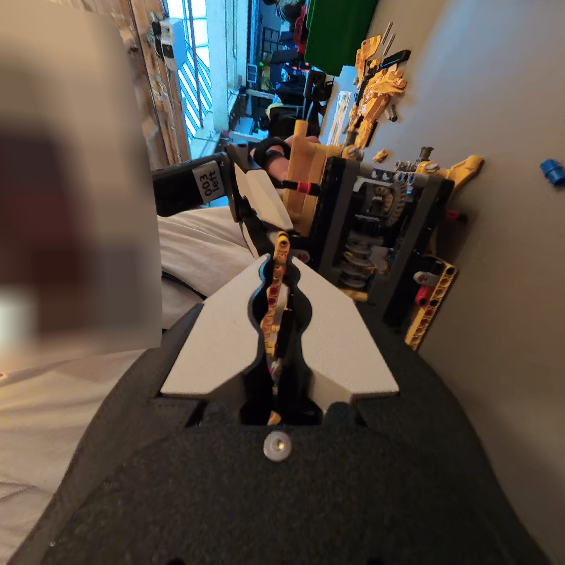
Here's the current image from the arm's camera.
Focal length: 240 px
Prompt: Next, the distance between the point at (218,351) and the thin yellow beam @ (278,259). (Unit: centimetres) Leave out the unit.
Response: 7.8

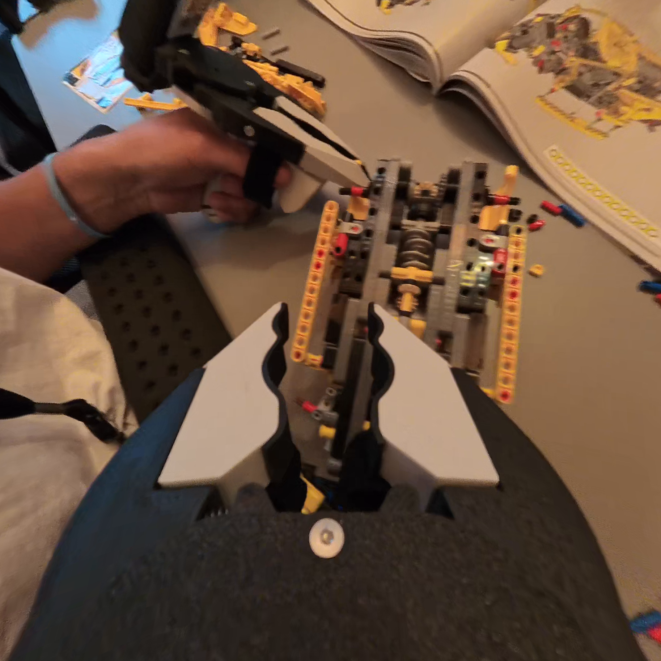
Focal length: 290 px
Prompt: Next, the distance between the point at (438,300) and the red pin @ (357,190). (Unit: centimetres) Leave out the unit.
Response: 10.3

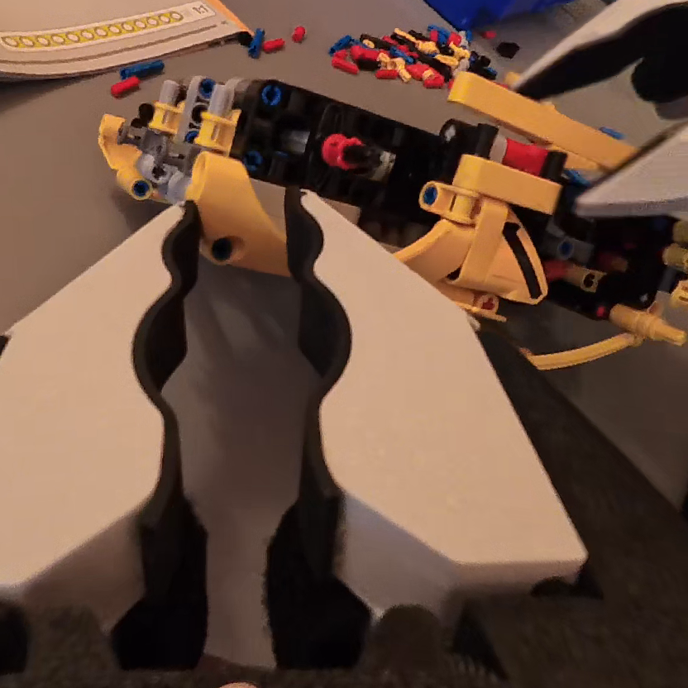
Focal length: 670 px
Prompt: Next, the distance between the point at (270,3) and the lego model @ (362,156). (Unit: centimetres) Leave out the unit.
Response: 26.6

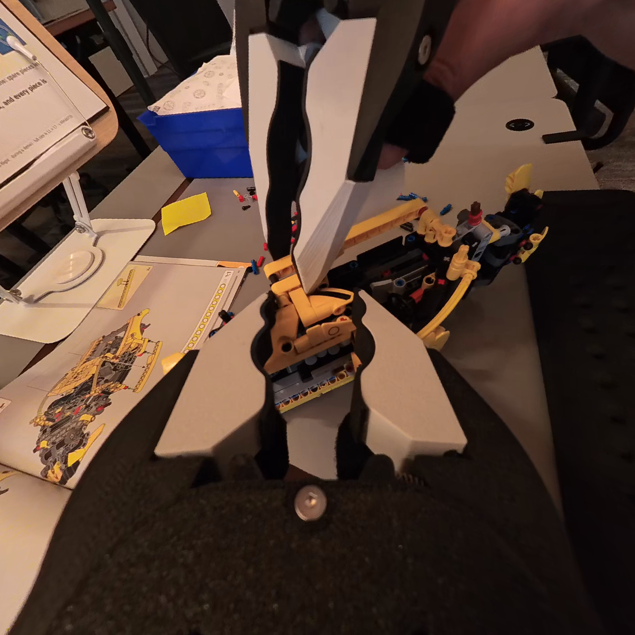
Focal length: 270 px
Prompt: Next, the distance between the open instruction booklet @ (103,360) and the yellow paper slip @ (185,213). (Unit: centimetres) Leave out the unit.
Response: 25.6

